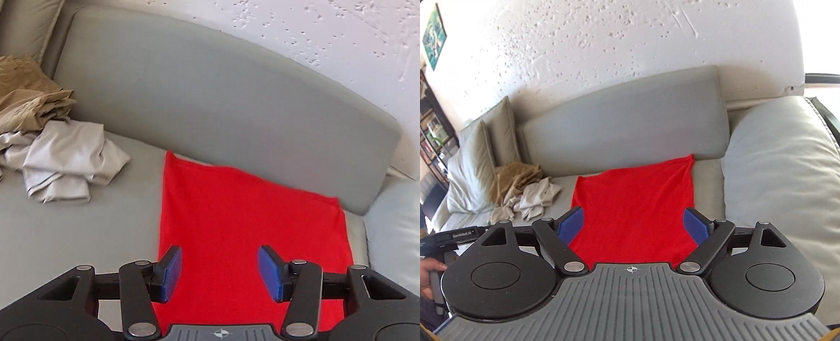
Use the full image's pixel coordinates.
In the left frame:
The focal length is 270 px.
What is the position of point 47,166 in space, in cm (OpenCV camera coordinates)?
(-27.1, -1.1, 39.2)

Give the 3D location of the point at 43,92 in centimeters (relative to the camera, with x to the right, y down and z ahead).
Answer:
(-34.7, -16.6, 46.4)

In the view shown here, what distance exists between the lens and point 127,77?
22.14 inches

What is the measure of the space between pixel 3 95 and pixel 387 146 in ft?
2.941

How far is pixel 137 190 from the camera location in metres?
0.455

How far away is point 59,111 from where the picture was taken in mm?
494

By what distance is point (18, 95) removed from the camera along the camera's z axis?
445mm

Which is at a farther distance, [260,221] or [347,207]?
[347,207]

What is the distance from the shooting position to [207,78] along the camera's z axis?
555 mm

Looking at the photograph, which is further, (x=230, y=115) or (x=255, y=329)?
(x=230, y=115)

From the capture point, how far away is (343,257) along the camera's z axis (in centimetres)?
46.3

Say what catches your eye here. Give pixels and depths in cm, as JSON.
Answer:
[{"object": "grey sofa seat", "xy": [40, 232], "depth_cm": 33.0}, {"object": "grey backrest cushion", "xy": [219, 91], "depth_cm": 56.0}]

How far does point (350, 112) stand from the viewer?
552 mm

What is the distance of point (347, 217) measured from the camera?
1.877 feet

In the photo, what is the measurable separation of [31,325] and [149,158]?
49.0 centimetres

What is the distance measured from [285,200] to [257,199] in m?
0.071

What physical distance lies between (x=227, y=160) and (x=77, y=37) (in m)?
0.483

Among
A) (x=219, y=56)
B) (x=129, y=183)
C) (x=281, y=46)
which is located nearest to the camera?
(x=129, y=183)
